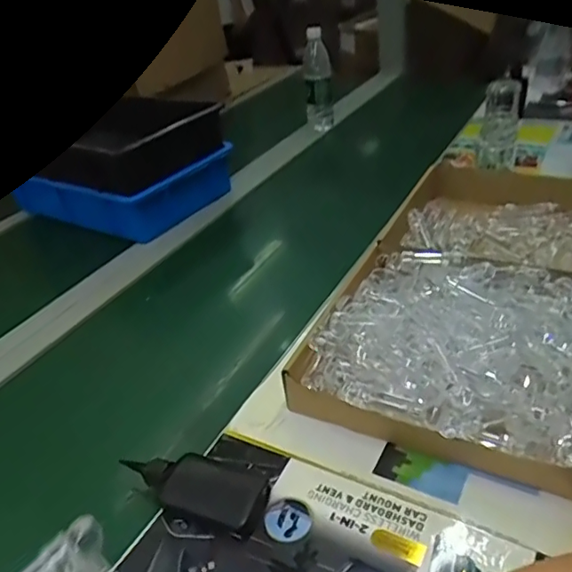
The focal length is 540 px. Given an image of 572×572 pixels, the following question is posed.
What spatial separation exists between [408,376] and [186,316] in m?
1.019

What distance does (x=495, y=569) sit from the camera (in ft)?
1.362

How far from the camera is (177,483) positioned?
0.490 m

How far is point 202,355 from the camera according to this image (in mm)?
1481

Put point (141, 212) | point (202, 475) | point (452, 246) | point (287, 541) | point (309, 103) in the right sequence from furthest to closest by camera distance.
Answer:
point (309, 103) > point (141, 212) > point (452, 246) > point (202, 475) > point (287, 541)

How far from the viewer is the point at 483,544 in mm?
431

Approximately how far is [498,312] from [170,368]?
110.3 cm

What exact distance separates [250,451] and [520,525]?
0.808ft

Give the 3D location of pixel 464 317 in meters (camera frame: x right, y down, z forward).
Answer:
(0.175, 0.031, 0.532)

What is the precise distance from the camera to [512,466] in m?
0.450

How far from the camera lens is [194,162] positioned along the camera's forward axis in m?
1.043

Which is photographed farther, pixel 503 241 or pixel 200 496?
pixel 503 241

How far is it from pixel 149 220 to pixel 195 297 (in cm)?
52.6

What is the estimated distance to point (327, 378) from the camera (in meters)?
0.535

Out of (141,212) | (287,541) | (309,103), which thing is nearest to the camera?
(287,541)

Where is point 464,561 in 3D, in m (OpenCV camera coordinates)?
(0.138, 0.213, 0.420)

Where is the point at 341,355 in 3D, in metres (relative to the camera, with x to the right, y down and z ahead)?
(0.055, 0.069, 0.536)

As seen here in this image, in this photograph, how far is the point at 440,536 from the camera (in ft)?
1.434

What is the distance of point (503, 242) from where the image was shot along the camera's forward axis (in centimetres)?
79.1

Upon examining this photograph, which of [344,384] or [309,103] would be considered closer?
[344,384]

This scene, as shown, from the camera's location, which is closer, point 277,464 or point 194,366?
point 277,464

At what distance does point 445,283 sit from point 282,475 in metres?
0.271
